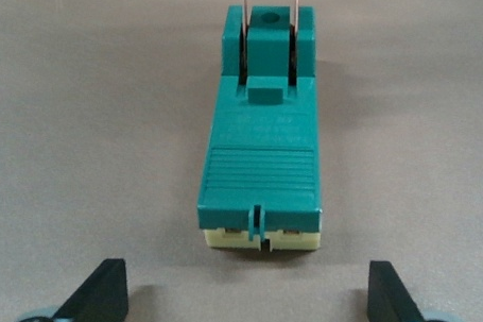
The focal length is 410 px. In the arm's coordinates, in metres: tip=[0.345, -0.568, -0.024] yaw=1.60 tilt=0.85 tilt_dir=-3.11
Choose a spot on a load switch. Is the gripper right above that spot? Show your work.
Load switch: at (262, 158)
Going straight down, the gripper lands at: (248, 285)
Offset right in the picture ≈ 0.007 m
Offset up in the picture ≈ 0.031 m
Picture right, in the arm's axes = (cos(yaw), sin(yaw)) = (cos(1.60), sin(1.60)) = (-0.029, 1.000)
Picture up, in the arm's axes = (-sin(yaw), cos(yaw)) = (-1.000, -0.029)
Move = offset right · picture right + offset up · picture up = 0.007 · (-0.029, 1.000) + 0.031 · (-1.000, -0.029) = (-0.031, 0.006) m
New position = tip + move = (0.345, -0.568) + (-0.031, 0.006) = (0.314, -0.562) m
Distance to move = √((-0.031)² + 0.006²) = 0.032 m
Lined up (within 0.02 m)? 0.032 ≥ 0.02, so no
